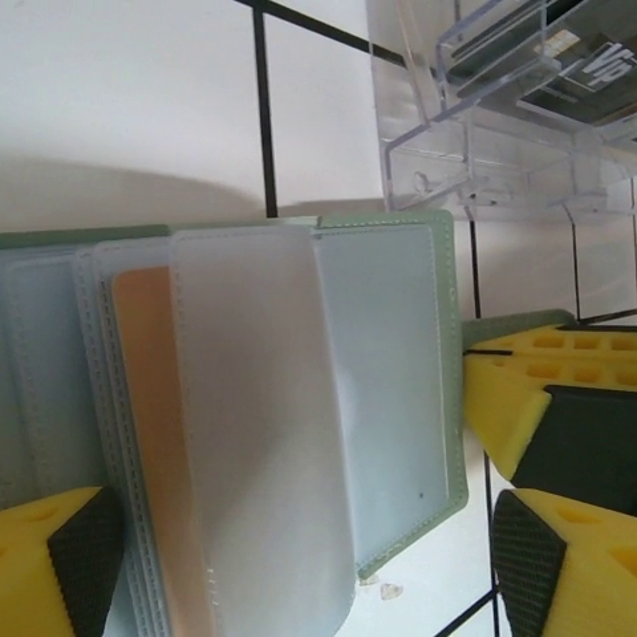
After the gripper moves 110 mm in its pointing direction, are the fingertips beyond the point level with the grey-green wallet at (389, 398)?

Yep.

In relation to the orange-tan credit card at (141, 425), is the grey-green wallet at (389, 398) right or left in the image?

Right.

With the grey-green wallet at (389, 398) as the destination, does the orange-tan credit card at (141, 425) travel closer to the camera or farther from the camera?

Farther.

